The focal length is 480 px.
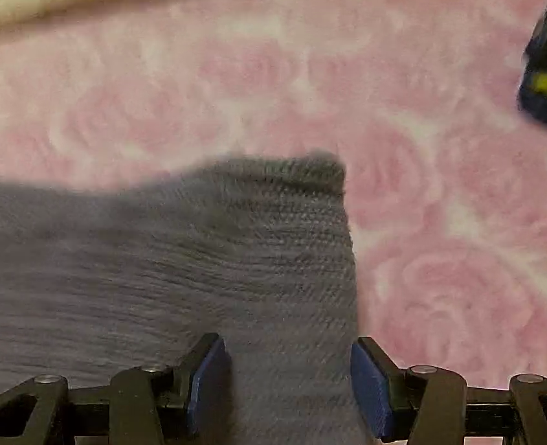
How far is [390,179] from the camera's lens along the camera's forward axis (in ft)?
0.975

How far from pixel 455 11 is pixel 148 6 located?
0.362 meters

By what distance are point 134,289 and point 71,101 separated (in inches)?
11.40

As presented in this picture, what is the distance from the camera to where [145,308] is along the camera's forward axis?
0.161 meters

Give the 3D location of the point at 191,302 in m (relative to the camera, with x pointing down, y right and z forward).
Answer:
(0.028, -0.029, 0.166)

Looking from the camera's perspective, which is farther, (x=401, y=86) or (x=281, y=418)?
(x=401, y=86)

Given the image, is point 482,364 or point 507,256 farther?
point 507,256

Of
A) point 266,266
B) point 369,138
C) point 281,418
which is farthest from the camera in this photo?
point 369,138

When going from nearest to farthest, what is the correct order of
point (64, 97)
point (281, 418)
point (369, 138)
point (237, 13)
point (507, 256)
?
point (281, 418)
point (507, 256)
point (369, 138)
point (64, 97)
point (237, 13)

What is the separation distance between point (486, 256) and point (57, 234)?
215 millimetres

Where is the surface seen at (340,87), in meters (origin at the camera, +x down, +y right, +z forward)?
(-0.109, 0.053, 0.382)

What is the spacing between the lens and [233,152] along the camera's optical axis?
1.063 feet

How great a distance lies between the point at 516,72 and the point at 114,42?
1.322 ft

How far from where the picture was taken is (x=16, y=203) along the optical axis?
0.190 m

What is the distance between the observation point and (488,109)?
0.355 metres

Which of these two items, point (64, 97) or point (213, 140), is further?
point (64, 97)

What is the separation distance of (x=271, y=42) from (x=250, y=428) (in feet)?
1.266

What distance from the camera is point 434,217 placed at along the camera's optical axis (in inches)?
10.75

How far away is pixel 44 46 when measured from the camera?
0.478 metres

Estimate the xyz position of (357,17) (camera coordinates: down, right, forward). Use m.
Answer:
(-0.219, 0.089, 0.485)

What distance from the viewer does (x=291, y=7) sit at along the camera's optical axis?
1.683ft

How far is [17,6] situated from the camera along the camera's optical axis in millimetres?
492

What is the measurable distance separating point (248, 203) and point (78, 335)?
83mm
